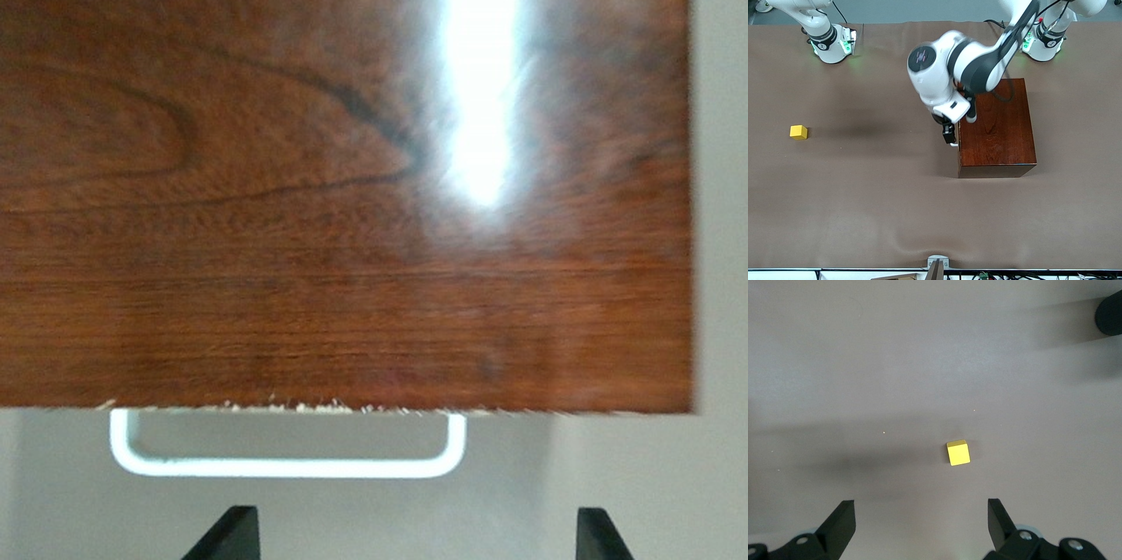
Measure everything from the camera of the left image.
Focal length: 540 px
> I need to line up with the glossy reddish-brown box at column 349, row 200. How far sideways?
Left by 3.0 cm.
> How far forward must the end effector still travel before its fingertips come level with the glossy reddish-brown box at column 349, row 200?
About 5.7 cm.
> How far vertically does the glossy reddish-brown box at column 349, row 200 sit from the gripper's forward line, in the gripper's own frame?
Up by 10.9 cm.
